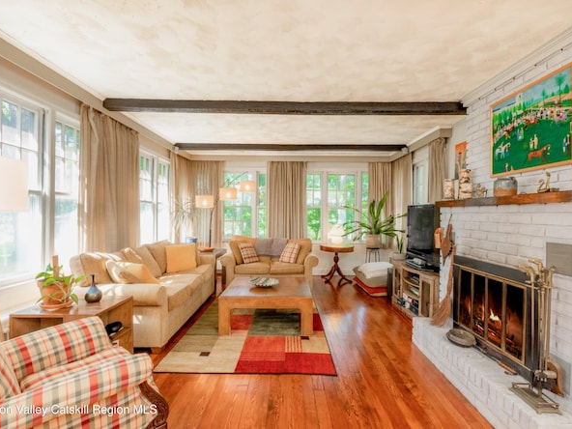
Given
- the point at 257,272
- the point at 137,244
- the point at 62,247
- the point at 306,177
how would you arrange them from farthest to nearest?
the point at 306,177, the point at 257,272, the point at 137,244, the point at 62,247

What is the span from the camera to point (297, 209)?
644 cm

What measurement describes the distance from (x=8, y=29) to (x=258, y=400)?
10.2 feet

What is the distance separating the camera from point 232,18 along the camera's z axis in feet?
6.42

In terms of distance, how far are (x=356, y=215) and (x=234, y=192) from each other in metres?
2.72

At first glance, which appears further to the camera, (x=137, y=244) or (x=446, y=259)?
(x=137, y=244)

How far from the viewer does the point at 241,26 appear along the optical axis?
204 centimetres

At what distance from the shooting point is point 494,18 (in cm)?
196

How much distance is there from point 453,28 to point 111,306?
10.2ft

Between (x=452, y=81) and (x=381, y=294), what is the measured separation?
125 inches

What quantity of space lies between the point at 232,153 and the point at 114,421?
5.48 meters

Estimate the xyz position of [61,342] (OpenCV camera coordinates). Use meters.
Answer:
(-1.20, 0.68, 1.60)

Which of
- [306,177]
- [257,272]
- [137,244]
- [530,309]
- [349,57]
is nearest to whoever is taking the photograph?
[530,309]

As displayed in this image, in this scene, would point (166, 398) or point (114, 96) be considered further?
point (114, 96)

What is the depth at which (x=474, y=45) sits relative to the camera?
228 centimetres

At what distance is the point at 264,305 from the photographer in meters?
3.21

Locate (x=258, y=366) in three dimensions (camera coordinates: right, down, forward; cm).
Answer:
(-23, 128, 257)

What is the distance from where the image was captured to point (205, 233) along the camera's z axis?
21.3 feet

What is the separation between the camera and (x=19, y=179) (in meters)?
1.59

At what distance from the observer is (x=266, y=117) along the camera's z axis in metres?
3.95

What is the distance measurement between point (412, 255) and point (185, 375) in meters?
3.11

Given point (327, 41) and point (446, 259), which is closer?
point (327, 41)

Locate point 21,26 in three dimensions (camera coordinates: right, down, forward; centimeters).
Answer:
(-182, -129, 206)
